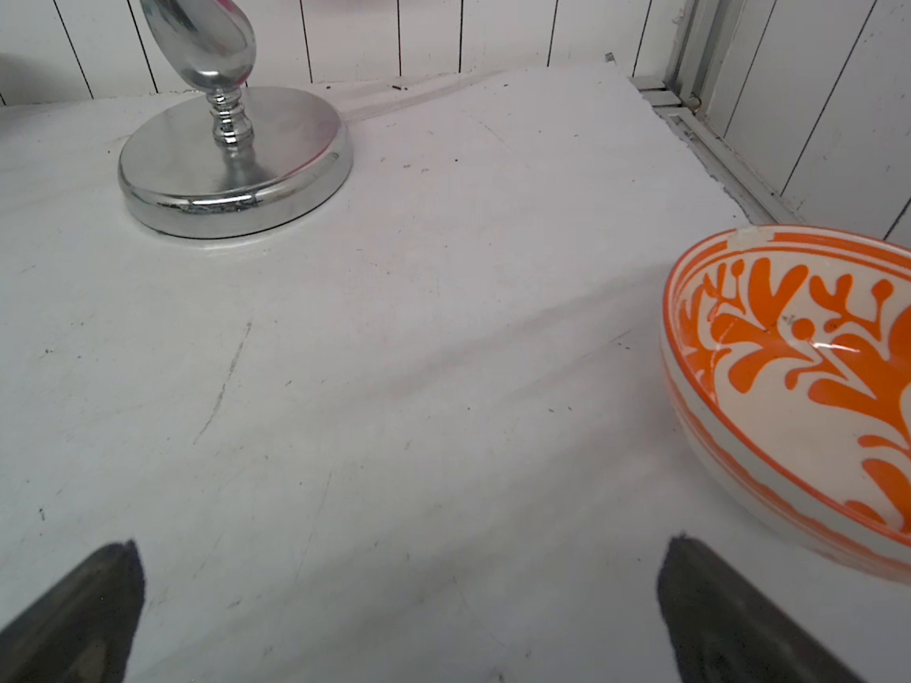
Which way must you shift to be aligned with the orange-patterned bowl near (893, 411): left or right?
right
By how much should the gripper move forward to bring its tips level with the orange-patterned bowl, in mm? A rough figure will do. Number only.
85
Is the robot's tool lined up with the chrome stand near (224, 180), allowing 47 mm of error? (Y/N)
N
